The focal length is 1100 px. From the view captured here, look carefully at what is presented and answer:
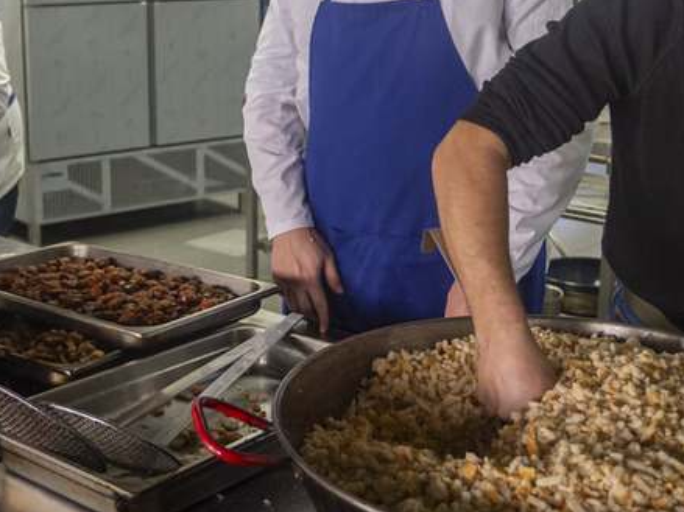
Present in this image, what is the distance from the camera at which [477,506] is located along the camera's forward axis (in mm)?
1031

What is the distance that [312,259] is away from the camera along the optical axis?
88.3 inches

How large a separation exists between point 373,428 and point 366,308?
1061 millimetres

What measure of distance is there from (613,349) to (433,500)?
0.38 metres

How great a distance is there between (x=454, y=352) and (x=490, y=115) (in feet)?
1.17

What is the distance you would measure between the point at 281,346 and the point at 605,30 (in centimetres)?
69

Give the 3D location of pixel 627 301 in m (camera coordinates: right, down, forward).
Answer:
(0.48, 0.07, 1.90)

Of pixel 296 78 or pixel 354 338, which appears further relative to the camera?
pixel 296 78

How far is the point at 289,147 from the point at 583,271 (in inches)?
95.3

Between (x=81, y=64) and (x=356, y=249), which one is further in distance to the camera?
(x=81, y=64)

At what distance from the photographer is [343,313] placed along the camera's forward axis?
2.30 metres

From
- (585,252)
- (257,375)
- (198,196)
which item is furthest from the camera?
(198,196)

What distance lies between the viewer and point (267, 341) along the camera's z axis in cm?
161

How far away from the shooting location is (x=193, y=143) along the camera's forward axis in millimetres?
6816

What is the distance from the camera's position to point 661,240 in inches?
67.4

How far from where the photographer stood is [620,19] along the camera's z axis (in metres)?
1.59

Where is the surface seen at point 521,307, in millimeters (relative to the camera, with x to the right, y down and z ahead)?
(209, 59, 1307)

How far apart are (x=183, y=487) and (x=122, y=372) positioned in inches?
16.3

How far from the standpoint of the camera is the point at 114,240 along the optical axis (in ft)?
21.4

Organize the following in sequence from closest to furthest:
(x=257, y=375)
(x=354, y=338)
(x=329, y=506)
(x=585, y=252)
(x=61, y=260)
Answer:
1. (x=329, y=506)
2. (x=354, y=338)
3. (x=257, y=375)
4. (x=61, y=260)
5. (x=585, y=252)

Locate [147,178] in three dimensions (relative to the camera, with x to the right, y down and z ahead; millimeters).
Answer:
(-1197, -479, 6686)

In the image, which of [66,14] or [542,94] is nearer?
[542,94]

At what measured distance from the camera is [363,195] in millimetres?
2230
